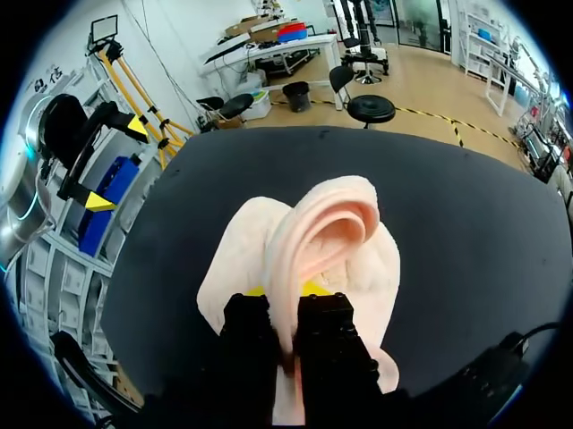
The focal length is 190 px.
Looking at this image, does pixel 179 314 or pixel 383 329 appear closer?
pixel 383 329

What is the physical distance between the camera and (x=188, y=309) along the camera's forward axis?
0.223 m

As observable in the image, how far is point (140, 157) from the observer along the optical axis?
1.182 meters

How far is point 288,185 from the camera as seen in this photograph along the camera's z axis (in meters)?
0.284

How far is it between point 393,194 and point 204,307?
28.8 centimetres

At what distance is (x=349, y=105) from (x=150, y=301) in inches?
52.46

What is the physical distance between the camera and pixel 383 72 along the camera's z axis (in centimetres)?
189.1

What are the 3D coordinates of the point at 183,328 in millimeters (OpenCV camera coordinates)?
(-162, 177, 209)

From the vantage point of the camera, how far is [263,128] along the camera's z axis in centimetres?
39.0

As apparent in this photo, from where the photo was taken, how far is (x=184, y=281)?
0.250 meters

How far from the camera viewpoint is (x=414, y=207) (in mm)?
208

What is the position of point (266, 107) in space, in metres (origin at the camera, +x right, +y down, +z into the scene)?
(-0.270, -1.156, 1.864)

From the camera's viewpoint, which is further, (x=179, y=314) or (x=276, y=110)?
(x=276, y=110)

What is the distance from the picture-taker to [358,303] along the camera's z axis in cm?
13.6

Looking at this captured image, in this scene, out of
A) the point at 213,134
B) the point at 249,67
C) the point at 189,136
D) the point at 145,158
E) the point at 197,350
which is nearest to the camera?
the point at 197,350

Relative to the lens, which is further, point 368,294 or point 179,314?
point 179,314

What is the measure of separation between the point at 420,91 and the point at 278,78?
212.5cm

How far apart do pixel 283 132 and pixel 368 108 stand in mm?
927

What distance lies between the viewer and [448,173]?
21.1 cm

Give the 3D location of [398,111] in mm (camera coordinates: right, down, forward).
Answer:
(1052, -975, 1423)

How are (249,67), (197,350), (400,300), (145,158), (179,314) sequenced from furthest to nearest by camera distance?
(249,67) > (145,158) > (179,314) > (197,350) > (400,300)

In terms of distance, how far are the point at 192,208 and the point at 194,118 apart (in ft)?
7.128

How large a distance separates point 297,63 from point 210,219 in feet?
10.623
